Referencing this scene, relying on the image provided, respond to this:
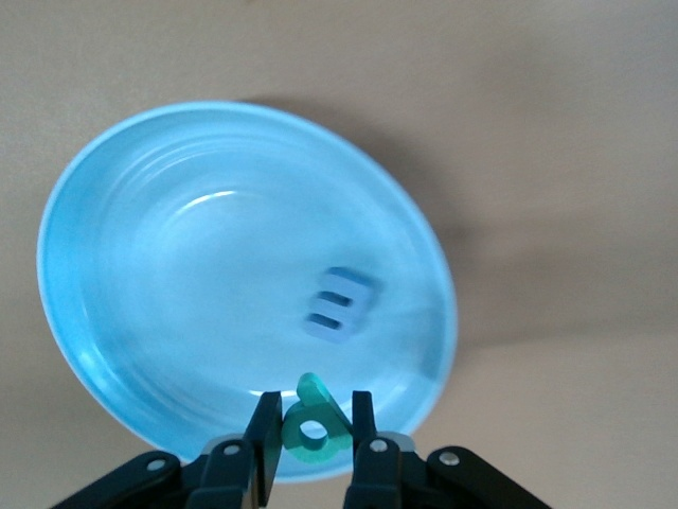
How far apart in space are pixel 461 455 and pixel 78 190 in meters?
0.18

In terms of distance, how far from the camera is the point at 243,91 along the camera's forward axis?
17.5 centimetres

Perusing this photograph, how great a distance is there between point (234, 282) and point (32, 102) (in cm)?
12.4

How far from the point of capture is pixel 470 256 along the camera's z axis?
0.19m

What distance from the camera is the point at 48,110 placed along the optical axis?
18.9 centimetres

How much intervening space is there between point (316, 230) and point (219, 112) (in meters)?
0.06

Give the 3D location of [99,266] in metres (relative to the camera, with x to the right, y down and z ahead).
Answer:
(-0.120, 0.004, 0.200)

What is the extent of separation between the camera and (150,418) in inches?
8.97

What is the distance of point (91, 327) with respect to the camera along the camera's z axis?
0.690 feet

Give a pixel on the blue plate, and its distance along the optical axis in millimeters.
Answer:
[128, 351], 221 millimeters

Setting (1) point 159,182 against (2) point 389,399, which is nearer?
(1) point 159,182

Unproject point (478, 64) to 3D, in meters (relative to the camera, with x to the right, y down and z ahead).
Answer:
(0.053, -0.077, 0.160)

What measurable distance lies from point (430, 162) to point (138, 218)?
138 millimetres

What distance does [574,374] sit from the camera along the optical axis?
0.21m

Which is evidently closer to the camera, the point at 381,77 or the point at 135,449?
the point at 381,77

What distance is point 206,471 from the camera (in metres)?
0.11

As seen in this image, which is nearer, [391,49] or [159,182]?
[391,49]

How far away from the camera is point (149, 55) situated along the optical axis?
0.17 metres
